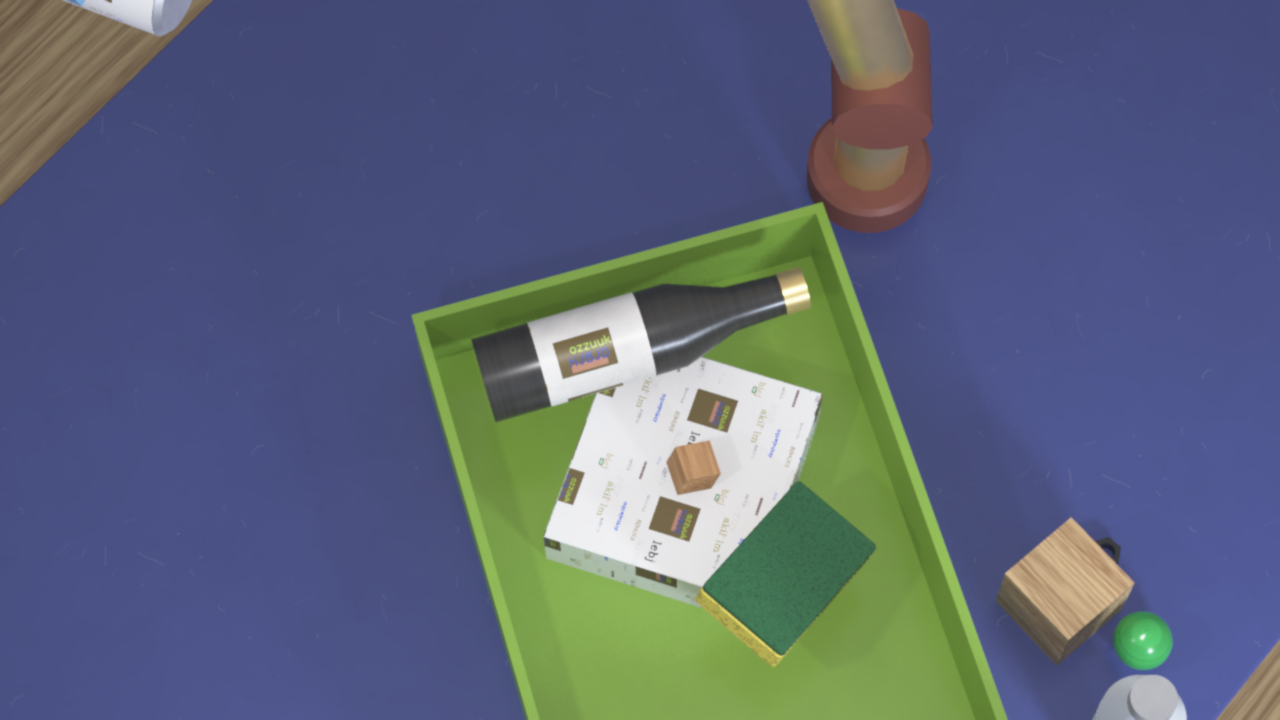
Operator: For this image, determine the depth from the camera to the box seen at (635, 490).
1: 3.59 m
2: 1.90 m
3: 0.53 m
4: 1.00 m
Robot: 2: 1.90 m
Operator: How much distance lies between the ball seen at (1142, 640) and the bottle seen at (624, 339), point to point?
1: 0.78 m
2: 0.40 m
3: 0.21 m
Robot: 2: 0.40 m
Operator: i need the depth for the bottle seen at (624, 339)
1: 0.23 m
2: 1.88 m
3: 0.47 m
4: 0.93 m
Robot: 2: 1.88 m
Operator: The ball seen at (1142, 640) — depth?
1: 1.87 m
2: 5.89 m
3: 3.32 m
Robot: 1: 1.87 m
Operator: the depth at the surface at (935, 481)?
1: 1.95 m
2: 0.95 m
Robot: 1: 1.95 m
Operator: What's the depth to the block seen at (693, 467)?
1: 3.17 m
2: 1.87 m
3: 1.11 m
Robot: 2: 1.87 m
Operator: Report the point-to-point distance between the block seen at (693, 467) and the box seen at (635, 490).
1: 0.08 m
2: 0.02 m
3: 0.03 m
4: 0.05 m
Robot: 4: 0.05 m
